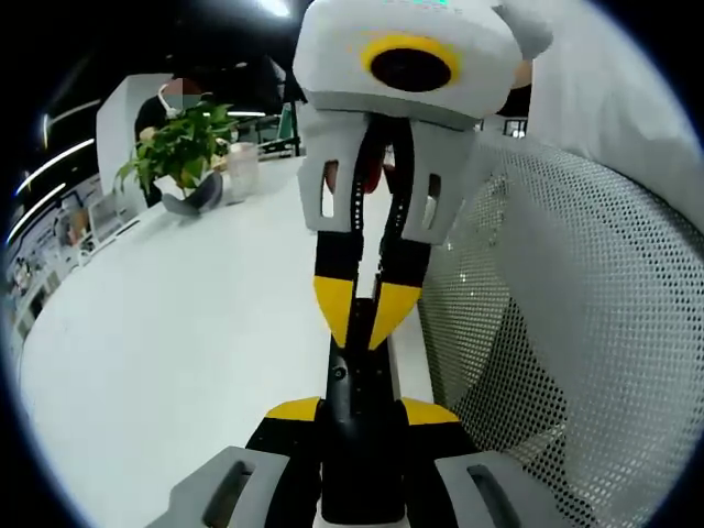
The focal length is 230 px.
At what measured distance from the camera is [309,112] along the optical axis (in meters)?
0.083

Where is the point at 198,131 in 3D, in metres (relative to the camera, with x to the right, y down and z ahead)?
(-0.393, -0.365, 0.351)

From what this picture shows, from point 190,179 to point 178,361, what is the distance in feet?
1.699

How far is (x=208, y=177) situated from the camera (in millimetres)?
442

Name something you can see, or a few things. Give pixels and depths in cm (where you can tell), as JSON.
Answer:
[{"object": "leafy green potted plant", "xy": [182, 149]}, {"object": "wide white desk", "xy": [165, 352]}, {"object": "slim black plastic remote control", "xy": [358, 380], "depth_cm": 12.2}]

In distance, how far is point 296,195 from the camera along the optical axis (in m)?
0.490

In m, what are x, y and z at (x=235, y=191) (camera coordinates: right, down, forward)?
(-0.317, -0.231, 0.477)

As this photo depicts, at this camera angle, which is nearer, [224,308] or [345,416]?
[345,416]

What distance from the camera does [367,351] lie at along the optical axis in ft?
0.460

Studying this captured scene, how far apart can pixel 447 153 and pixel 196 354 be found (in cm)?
22.1

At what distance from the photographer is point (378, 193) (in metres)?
0.477

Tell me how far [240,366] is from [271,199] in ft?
1.421

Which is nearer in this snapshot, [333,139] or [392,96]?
[392,96]

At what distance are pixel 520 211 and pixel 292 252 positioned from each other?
246 millimetres

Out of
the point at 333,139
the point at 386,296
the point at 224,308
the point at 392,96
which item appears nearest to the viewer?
the point at 392,96

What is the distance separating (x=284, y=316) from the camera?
187 mm

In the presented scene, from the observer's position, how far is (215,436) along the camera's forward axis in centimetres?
10.0

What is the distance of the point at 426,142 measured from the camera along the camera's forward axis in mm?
91
